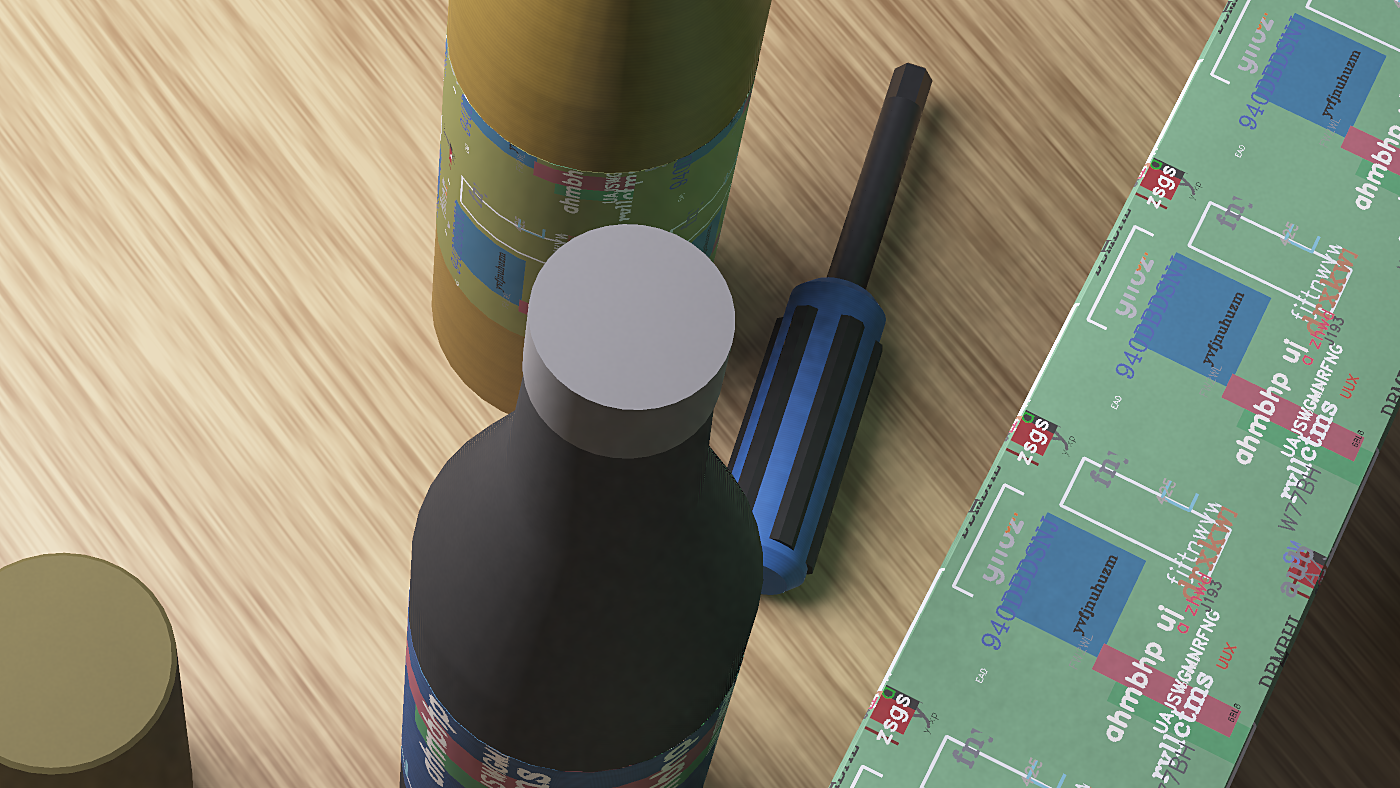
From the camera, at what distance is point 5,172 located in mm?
734

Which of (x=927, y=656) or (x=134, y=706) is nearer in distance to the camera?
(x=927, y=656)

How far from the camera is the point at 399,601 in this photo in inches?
27.56

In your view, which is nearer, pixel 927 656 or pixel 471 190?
pixel 927 656

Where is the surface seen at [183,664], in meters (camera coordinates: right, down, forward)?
(-0.108, 0.057, 0.689)

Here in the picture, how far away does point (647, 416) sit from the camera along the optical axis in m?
0.472

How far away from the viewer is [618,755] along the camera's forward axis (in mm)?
561

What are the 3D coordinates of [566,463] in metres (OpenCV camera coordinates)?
(-0.020, 0.010, 0.492)

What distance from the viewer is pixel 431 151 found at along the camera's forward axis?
74.7 centimetres

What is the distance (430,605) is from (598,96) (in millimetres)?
104

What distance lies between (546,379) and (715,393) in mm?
26

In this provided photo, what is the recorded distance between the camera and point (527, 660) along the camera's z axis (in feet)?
1.761

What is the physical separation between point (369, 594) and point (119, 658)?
0.100 m

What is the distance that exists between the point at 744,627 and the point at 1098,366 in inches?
3.02

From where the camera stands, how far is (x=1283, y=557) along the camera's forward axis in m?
0.513

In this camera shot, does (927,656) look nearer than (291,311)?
Yes

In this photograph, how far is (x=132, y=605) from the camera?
612mm

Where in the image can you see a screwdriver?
(823,363)
